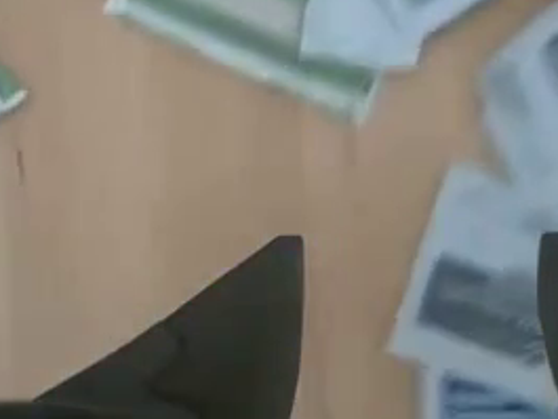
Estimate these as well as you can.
What distance is there between the point at [519, 9] and the point at [123, 249]? Give it in cm. ~13.6 cm.
Range to the point at [72, 89]? Give it in cm. ~21.4 cm.
Give me the depth of the point at [264, 83]. Give it in cm. ~20.2 cm.
Along the viewing direction, how far away is the point at [434, 337]? Give it in cm. ~19.0 cm.
I want to know how far the point at [519, 9] is from the camera. Give it in cm. ~18.7 cm.
